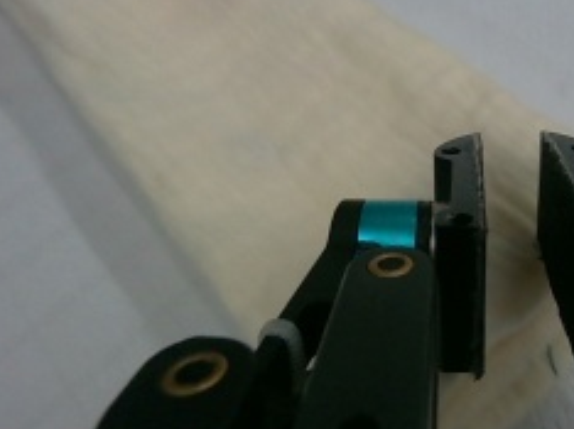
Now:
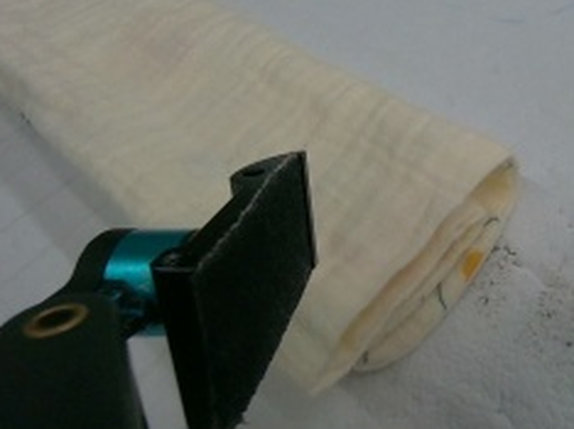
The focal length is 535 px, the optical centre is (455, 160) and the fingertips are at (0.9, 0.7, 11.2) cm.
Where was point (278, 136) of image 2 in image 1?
[347, 124]
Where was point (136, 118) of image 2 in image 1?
[177, 80]
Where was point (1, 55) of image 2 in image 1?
out of view
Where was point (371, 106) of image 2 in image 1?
[471, 101]
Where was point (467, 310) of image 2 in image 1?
out of view
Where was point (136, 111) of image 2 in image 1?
[178, 71]
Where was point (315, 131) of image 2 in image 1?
[395, 124]
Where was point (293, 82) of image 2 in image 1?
[370, 51]
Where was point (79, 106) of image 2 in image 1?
[107, 56]
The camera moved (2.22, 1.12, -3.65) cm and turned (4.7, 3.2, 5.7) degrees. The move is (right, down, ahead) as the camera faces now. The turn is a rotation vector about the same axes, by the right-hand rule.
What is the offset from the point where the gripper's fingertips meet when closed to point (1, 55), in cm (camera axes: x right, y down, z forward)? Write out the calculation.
In image 1: out of view, so can't triangulate
Depth ~ 19.5 cm
Right of the camera ~ -16.8 cm
Down from the camera ~ -3.9 cm
From the fingertips = (right, down, depth) - fingertips = (-16.8, -3.9, 19.5) - (0.9, 0.7, 11.2) = (-17.7, -4.6, 8.3) cm
Between the fingers? no
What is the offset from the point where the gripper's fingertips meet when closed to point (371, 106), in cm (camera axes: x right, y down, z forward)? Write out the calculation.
In image 1: (471, 101)
Lens distortion: small
Without the rotation = (471, 101) rotated by (-4.7, -3.2, -5.7) degrees = (437, 145)
Parallax in x = 437 - 371 = 66 px
Pixels from centre = 437 - 455 = -18 px
Depth = (focal length * move right - pixels from centre * move ahead) / parallax = (535 * 2.22 - (-18) * (-3.65)) / 66 = (1187.7 - 65.7) / 66 = 1122 / 66 = 17.0 cm
Right of the camera = (x - centre x) * depth / focal length = (371 - 455) * 17.0 / 535 = -2.7 cm
Down from the camera = (y - centre y) * depth / focal length = (106 - 160) * 17.0 / 535 = -1.7 cm
From the fingertips = (right, down, depth) - fingertips = (-2.7, -1.7, 17.0) - (0.9, 0.7, 11.2) = (-3.6, -2.4, 5.8) cm
Between the fingers? no
